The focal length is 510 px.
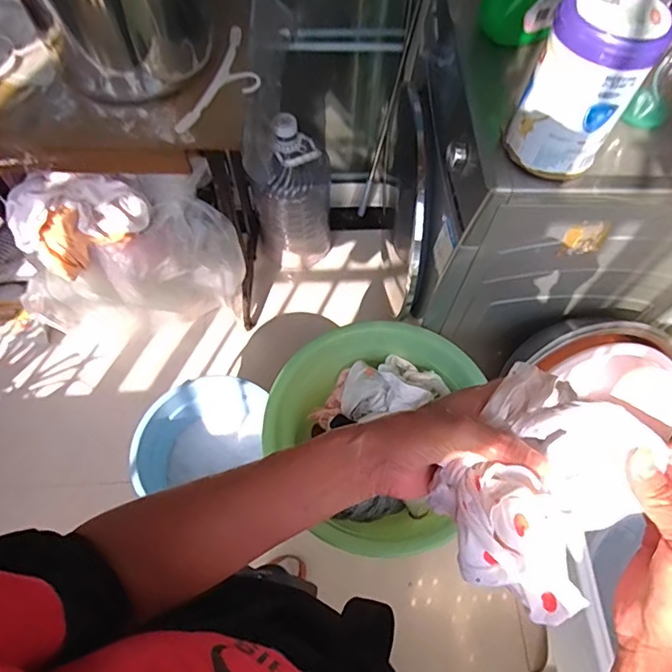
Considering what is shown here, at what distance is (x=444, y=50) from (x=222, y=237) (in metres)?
0.624

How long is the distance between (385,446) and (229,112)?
767 mm

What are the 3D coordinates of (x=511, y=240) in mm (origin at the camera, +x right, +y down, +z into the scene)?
(284, -154, 813)

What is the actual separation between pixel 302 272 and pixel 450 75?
88.6cm

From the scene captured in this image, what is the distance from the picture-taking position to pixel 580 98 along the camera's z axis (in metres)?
0.605

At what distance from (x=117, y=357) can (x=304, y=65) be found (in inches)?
44.32

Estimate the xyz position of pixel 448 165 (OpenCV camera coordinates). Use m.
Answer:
(0.184, -0.279, 0.830)

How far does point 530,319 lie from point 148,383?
1086mm

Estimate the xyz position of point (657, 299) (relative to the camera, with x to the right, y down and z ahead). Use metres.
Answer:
(0.643, -0.072, 0.998)

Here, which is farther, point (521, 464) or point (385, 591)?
point (385, 591)

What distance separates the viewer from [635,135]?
77.4 centimetres

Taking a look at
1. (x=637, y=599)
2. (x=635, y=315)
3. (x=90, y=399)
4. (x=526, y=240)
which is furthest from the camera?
(x=90, y=399)

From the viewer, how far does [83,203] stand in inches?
44.71

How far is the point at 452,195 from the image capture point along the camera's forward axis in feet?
2.745

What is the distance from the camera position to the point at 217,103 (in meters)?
0.909

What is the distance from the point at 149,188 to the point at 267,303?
57.4cm

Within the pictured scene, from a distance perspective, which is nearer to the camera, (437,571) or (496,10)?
(496,10)

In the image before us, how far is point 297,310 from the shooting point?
63.74 inches

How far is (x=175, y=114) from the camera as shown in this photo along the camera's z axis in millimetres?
919

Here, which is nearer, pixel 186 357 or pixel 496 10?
pixel 496 10

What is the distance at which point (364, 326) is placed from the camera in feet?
3.587

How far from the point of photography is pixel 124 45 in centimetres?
92.5

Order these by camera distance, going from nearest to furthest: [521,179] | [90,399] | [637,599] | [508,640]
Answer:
[637,599], [521,179], [508,640], [90,399]
